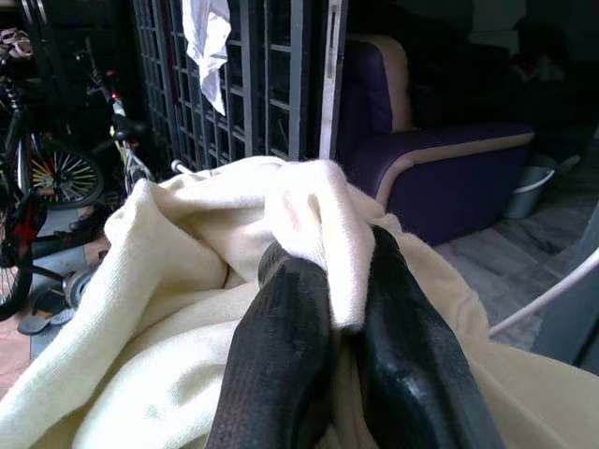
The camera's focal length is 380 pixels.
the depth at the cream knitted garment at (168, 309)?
Roughly 3.9 in
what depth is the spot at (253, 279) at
Roughly 4.3 in
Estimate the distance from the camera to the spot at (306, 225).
Roughly 2.8 in
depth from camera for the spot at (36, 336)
Roughly 46.0 in
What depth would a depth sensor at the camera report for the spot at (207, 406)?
Roughly 2.8 in
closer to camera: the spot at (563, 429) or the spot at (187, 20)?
The spot at (563, 429)
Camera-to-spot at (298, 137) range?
Roughly 38.1 in
